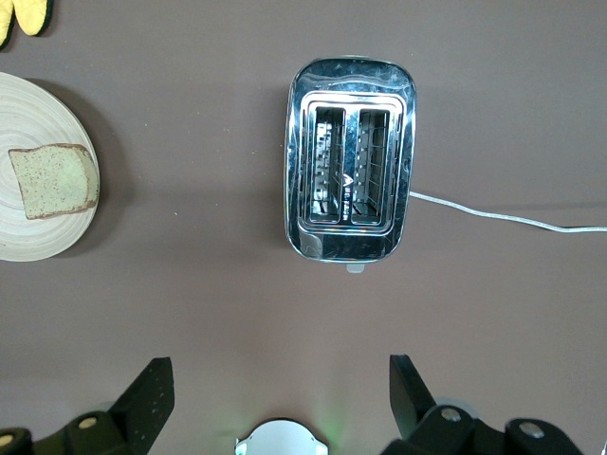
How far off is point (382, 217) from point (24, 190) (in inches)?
22.72

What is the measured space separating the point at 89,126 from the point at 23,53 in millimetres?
143

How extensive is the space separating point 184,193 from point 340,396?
0.492 meters

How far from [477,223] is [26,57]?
79.6 centimetres

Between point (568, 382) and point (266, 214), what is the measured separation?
2.224 feet

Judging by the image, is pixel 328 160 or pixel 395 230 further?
pixel 328 160

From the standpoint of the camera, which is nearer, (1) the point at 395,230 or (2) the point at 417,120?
(1) the point at 395,230

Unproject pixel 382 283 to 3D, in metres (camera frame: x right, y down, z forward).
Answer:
(0.140, 0.100, 0.669)

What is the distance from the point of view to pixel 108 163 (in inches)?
24.46

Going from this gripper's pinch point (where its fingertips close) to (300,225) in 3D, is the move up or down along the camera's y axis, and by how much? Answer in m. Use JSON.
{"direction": "up", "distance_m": 0.065}

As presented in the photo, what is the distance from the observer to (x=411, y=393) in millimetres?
118

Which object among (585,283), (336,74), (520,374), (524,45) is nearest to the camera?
(336,74)

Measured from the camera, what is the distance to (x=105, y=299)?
0.677m

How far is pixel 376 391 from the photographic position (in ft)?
2.371

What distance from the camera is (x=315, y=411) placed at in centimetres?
73.5

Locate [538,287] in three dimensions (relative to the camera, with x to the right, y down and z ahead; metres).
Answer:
(0.429, 0.108, 0.671)

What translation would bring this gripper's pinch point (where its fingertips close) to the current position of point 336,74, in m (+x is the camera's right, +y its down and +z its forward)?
(0.045, -0.234, 0.249)

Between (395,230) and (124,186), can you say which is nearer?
(395,230)

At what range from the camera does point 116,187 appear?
24.81 inches

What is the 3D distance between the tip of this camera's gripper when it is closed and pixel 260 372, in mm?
596

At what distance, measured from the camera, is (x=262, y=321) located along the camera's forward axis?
2.255 ft

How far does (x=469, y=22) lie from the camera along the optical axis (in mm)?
568

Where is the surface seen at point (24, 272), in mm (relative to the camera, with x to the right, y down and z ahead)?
(-516, 80, 666)

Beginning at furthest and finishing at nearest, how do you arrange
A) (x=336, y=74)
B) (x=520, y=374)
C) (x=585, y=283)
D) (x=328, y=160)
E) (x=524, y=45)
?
(x=520, y=374)
(x=585, y=283)
(x=524, y=45)
(x=328, y=160)
(x=336, y=74)

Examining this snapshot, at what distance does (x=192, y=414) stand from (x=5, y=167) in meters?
0.567

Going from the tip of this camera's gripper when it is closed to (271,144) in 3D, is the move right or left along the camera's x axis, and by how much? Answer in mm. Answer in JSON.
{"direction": "left", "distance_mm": 46}

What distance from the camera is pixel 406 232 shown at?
0.647 metres
